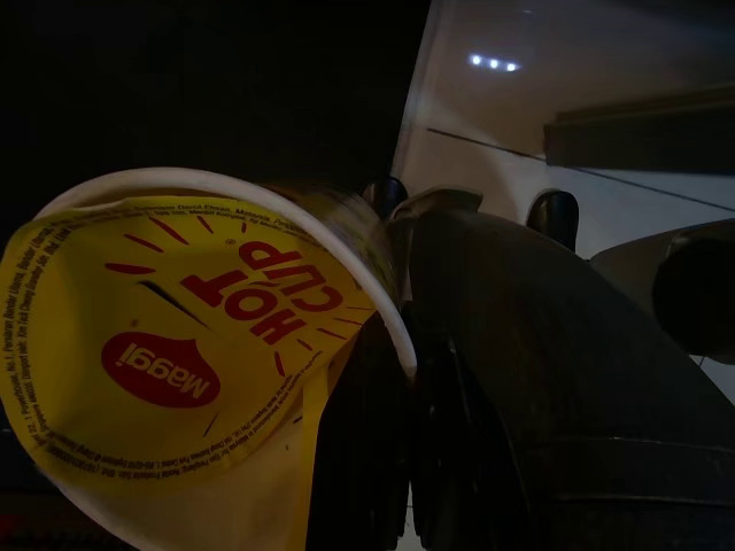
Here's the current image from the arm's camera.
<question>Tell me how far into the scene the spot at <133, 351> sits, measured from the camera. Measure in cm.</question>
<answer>The spot at <133, 351> is at a depth of 11cm.</answer>
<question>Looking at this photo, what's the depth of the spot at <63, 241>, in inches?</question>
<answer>Seen from the camera, the spot at <63, 241> lies at a depth of 3in.</answer>
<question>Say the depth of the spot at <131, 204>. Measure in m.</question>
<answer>The distance between the lens and the spot at <131, 204> is 0.08m.</answer>
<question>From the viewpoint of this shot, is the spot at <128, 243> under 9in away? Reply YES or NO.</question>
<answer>YES</answer>
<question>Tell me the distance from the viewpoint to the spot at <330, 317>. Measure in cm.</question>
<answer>Seen from the camera, the spot at <330, 317> lies at a depth of 14cm.</answer>
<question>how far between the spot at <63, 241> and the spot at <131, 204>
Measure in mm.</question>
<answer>The Euclidean distance from the spot at <63, 241> to the spot at <131, 204> measures 15mm.</answer>
